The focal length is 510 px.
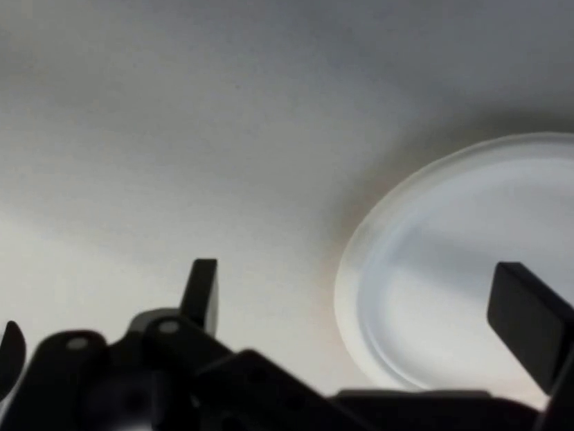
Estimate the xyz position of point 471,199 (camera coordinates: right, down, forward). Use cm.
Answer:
(7.8, -0.7, 22.1)

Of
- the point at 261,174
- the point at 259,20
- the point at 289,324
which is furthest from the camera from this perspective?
the point at 289,324

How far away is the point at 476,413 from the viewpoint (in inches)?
3.65

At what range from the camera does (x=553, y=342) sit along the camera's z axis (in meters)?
0.131

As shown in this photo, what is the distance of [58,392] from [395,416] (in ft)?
0.199

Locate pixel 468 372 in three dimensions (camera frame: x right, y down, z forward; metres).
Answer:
(0.094, 0.082, 0.269)

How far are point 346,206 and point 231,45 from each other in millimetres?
83

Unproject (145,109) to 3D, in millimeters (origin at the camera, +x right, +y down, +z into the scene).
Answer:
(-58, -43, 205)

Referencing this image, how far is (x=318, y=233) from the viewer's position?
23.2 centimetres

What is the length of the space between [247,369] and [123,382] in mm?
33

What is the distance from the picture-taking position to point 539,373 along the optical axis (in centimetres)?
13.6

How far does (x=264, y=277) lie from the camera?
24.4cm

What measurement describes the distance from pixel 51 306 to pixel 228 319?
3.62 inches

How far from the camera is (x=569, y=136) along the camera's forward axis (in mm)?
208

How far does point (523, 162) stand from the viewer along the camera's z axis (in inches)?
8.36

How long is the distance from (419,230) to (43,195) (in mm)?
170

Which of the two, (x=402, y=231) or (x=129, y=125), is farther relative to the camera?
(x=402, y=231)

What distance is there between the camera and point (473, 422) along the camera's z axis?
90 millimetres

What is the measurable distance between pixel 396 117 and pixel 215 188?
81 mm

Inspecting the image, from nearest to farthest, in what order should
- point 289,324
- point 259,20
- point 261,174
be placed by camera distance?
point 259,20, point 261,174, point 289,324

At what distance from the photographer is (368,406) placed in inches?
3.53

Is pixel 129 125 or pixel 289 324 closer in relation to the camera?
pixel 129 125
